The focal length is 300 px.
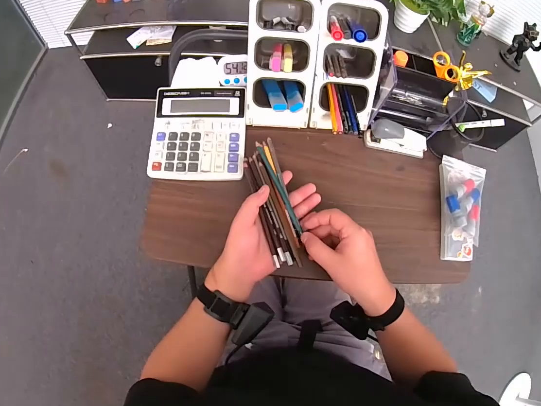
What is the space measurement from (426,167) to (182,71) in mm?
500

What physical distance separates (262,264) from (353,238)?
5.14 inches

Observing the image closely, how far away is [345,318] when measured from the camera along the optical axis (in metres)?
0.405

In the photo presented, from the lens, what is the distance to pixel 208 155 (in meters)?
0.467

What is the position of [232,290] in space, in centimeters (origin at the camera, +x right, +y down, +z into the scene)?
(-5.1, 12.1, 40.0)

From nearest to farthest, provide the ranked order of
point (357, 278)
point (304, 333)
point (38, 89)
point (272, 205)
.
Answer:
point (357, 278)
point (272, 205)
point (304, 333)
point (38, 89)

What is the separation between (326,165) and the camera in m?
0.497

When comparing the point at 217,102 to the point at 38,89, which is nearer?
the point at 217,102

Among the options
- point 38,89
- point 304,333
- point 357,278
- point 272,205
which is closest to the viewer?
point 357,278

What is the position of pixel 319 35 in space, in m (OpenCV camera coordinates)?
(0.078, -0.251, 0.397)

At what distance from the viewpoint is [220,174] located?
18.35 inches

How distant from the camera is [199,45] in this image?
1.017 metres

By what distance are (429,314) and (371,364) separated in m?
0.828

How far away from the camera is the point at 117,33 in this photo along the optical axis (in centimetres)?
100.4

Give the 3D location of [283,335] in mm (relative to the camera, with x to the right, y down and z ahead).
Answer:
(29, 268, 568)

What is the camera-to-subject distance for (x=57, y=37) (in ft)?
4.335

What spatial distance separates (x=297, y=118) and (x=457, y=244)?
0.365m

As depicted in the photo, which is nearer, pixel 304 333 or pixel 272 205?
pixel 272 205

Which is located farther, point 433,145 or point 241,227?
point 433,145

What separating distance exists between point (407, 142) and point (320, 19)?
0.273 metres

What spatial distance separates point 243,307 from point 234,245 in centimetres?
9.1

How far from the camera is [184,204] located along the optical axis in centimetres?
46.1

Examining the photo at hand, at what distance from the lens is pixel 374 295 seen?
364 mm
